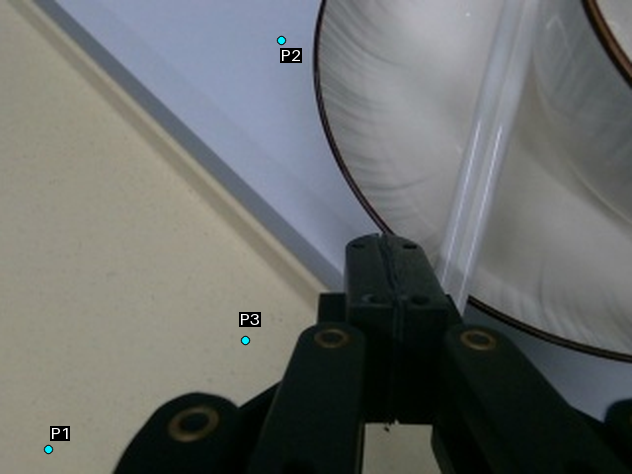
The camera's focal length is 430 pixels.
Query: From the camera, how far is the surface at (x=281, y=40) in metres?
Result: about 0.169 metres
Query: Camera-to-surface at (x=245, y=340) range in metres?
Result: about 0.136 metres
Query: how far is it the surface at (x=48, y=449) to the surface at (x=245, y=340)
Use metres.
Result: about 0.069 metres
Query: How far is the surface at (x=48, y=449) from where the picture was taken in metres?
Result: about 0.136 metres
